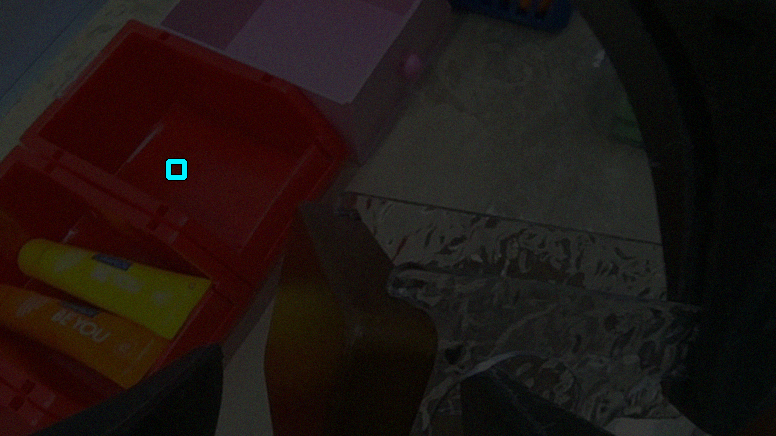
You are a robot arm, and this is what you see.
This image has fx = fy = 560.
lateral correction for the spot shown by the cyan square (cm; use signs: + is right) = -14.2
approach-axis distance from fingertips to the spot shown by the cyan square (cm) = 27.0
